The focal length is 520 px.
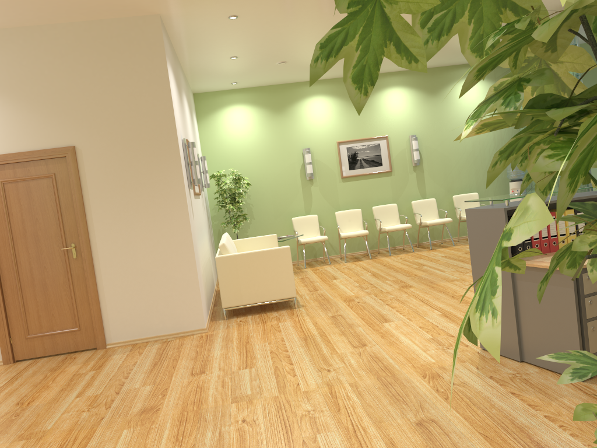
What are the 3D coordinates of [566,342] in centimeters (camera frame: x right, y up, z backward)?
(166, -73, -321)

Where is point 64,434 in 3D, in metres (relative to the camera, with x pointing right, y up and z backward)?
(-1.53, -1.37, -3.37)

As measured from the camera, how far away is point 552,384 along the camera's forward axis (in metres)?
3.16

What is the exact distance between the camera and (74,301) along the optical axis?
535 centimetres

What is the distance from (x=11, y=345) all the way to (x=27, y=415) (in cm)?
180

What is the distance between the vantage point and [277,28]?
6.30m

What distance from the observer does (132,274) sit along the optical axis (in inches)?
213

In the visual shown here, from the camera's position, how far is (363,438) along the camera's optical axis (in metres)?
2.80

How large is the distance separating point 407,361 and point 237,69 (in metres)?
5.66

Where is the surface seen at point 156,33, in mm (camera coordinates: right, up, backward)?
(-1459, 1957, -5314)

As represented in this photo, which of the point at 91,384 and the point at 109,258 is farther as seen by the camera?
the point at 109,258

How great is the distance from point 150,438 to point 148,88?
11.6ft

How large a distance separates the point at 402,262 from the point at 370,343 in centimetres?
409

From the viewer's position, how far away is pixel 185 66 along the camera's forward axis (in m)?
7.44

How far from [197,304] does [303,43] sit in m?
3.85

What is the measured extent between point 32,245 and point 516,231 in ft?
18.8

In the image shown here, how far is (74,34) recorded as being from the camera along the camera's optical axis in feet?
17.1

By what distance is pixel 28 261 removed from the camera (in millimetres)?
5286

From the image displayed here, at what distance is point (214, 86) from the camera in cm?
903

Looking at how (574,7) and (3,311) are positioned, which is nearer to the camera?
(574,7)

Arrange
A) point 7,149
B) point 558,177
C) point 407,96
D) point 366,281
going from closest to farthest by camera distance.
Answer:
point 7,149, point 366,281, point 558,177, point 407,96

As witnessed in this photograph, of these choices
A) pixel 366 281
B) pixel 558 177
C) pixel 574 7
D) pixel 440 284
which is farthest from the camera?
pixel 558 177

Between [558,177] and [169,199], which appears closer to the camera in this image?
[169,199]
